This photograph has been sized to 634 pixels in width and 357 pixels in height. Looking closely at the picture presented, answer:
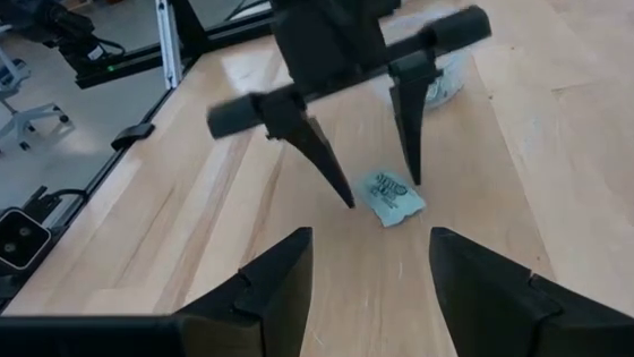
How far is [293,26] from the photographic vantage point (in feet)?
0.731

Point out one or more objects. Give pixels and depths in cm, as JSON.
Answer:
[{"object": "sachet", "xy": [392, 196], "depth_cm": 26.9}]

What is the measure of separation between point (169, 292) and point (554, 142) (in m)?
0.300

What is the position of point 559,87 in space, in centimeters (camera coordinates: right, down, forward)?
(20.0, -7.4, 29.3)

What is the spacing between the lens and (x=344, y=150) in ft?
1.077

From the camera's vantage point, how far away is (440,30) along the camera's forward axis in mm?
224

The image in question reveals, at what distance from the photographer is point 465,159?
0.272 metres

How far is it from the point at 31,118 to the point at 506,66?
406.0cm

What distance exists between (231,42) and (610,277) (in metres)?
0.608

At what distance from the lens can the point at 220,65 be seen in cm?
58.7

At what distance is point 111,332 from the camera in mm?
37

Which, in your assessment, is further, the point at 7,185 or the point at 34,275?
the point at 7,185

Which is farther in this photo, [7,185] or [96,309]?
[7,185]

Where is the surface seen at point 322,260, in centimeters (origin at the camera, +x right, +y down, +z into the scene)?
(0.4, 5.5, 25.1)

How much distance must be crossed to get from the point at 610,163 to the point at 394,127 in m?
0.160

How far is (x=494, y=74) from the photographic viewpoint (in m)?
0.335

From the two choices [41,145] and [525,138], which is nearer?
[525,138]

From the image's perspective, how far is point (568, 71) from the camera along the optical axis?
0.303 meters
